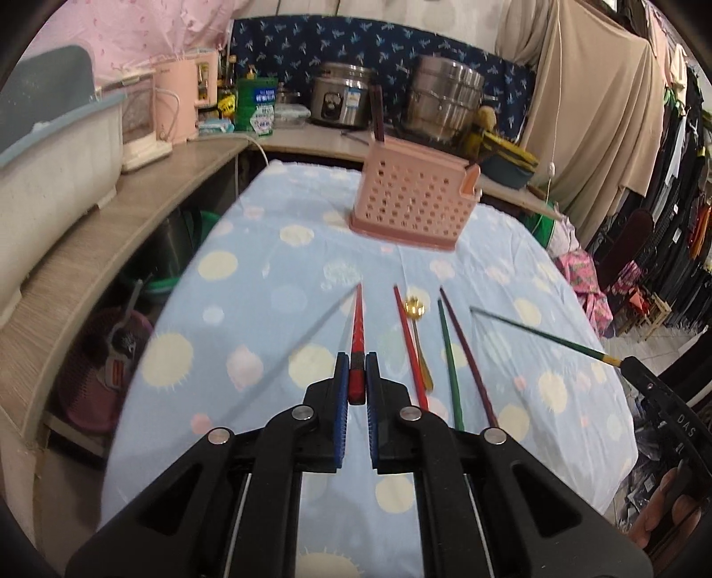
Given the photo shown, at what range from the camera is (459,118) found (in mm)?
777

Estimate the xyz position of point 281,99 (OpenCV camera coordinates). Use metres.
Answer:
(-0.311, -0.778, 0.903)

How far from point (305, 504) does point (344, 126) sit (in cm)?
105.6

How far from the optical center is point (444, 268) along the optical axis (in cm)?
39.9

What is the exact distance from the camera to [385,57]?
2.878 ft

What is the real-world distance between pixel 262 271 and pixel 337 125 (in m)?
0.810

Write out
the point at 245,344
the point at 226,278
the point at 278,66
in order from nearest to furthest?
the point at 245,344 < the point at 226,278 < the point at 278,66

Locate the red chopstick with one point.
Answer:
[356,331]

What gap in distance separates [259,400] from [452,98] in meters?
0.980

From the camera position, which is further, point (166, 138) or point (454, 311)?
point (166, 138)

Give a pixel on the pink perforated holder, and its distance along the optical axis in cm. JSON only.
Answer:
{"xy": [411, 200], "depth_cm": 38.2}

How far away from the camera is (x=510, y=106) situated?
910mm

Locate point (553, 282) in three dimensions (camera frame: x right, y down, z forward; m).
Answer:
(0.411, -0.012, 0.464)

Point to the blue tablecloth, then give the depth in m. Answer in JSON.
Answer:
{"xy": [248, 311], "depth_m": 0.273}

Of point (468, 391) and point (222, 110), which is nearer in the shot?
point (468, 391)

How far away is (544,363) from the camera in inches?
11.86

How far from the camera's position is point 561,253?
0.891 metres

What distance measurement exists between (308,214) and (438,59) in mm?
771

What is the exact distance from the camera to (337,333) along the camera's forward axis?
11.01 inches

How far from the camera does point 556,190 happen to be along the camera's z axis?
1141mm

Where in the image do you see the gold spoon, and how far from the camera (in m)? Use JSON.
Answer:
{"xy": [414, 307], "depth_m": 0.316}
